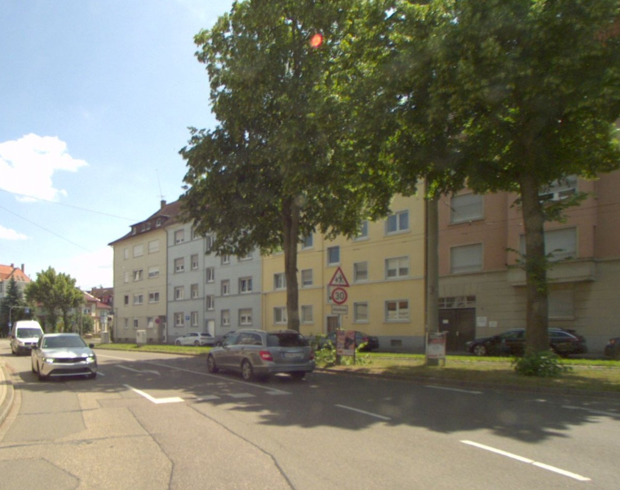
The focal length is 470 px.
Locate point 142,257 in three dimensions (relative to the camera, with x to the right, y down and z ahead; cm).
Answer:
(-2091, 110, 5551)

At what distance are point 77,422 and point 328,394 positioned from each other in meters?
5.74

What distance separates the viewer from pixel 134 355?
2518 cm

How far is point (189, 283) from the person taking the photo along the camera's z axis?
161 feet

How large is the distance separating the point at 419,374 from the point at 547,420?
5166 mm

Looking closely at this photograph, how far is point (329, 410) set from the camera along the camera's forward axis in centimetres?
875

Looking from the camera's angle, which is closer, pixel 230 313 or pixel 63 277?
pixel 230 313

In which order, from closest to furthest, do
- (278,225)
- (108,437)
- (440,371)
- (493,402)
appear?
(108,437), (493,402), (440,371), (278,225)

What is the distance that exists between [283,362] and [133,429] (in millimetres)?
4804

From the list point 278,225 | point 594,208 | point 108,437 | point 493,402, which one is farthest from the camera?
point 594,208

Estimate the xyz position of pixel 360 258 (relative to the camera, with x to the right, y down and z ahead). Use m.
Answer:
(3.10, 1.13, 37.07)

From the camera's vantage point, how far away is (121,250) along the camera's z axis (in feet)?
193

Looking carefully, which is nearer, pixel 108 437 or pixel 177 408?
pixel 108 437

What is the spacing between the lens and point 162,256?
2078 inches

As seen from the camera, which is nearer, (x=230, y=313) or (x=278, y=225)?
(x=278, y=225)

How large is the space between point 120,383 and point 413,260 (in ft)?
82.7

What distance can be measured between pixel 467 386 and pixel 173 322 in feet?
138

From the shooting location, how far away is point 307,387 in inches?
465

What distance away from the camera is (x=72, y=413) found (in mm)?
7929

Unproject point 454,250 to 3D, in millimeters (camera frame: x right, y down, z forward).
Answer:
(8304, 629, 33352)

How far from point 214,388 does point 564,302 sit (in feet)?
77.8

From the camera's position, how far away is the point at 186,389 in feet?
38.3

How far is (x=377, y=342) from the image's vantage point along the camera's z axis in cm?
3116
